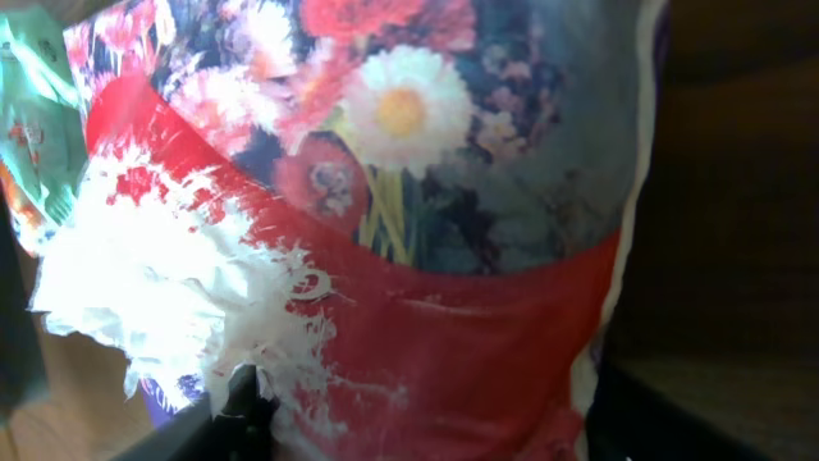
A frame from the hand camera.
**Question:** Vertically, in the gripper's view, how far is the mint-green packet at pixel x=44, y=154 from the jaws' center line?
**Answer:** It's 0.027 m up.

**Question:** How far should you strafe to line up with the mint-green packet at pixel x=44, y=154?
**Answer:** 0.156 m to the left, more or less.

**Question:** I need the approach-axis distance from the fingertips to the mint-green packet at pixel x=44, y=154.
**Answer:** Around 0.101 m forward.

